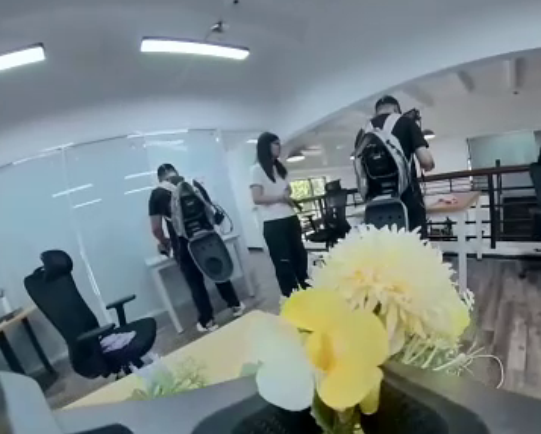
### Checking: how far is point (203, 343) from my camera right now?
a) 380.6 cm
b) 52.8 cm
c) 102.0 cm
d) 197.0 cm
b

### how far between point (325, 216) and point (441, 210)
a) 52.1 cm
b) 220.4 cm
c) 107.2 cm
b

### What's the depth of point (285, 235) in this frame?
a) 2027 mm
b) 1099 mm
a

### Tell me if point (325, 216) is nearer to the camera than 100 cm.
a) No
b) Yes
a

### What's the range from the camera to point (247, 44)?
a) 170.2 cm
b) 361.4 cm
b

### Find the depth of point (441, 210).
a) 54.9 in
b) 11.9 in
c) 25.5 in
a

